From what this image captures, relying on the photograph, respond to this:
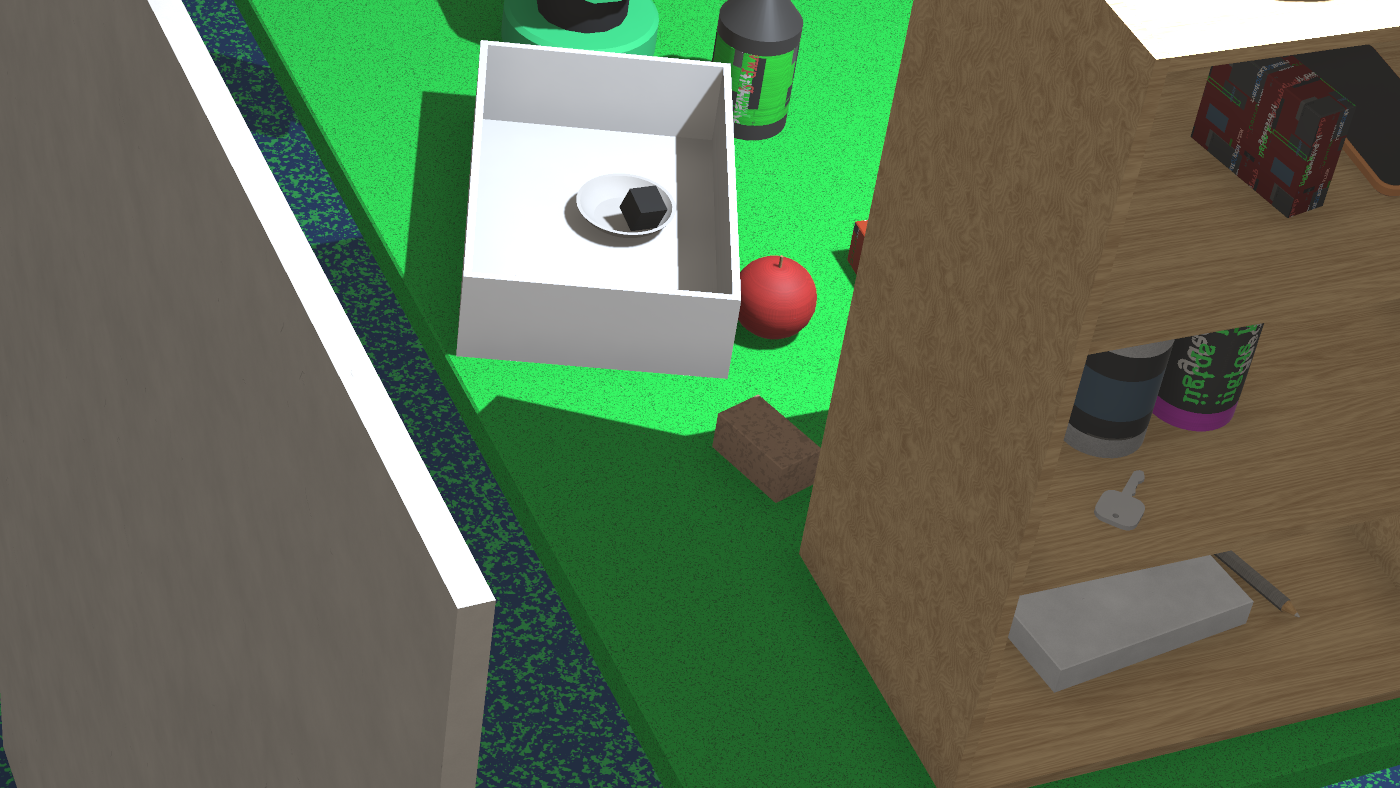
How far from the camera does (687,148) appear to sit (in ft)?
7.48

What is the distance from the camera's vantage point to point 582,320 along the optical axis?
80.11 inches

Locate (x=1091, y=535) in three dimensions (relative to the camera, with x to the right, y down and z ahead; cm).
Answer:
(23.7, 8.6, 170.1)

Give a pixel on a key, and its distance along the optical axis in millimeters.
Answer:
(1122,505), 1719 millimeters

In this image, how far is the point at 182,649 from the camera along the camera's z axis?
200.6cm

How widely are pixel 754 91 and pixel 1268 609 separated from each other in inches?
24.36

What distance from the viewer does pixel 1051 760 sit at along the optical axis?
5.952 ft

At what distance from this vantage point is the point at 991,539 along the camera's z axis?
5.471ft

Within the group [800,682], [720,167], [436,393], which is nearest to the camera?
[800,682]

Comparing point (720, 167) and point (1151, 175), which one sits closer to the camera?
point (1151, 175)

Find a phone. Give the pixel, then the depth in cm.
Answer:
(1372,111), 173.2 cm

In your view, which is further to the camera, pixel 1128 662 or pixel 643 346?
pixel 643 346

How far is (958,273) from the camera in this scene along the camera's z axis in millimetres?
1651

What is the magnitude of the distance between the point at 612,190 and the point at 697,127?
0.11 m

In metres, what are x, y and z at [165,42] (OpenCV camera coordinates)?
(-0.326, -0.214, 1.716)

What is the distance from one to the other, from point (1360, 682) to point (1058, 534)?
0.33m

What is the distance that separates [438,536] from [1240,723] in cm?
67.7

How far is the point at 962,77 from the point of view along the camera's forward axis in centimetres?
160.6

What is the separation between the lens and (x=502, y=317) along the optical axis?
2.03 m
